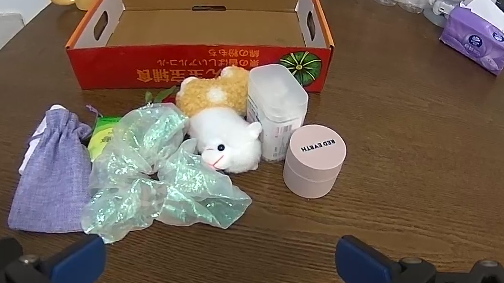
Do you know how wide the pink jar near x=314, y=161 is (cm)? 5.4 centimetres
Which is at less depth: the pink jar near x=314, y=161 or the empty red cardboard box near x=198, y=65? The pink jar
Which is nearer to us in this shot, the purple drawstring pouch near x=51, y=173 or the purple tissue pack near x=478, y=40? The purple drawstring pouch
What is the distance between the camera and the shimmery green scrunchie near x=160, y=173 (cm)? 32.2 centimetres
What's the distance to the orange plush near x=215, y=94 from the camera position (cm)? 36.2 centimetres
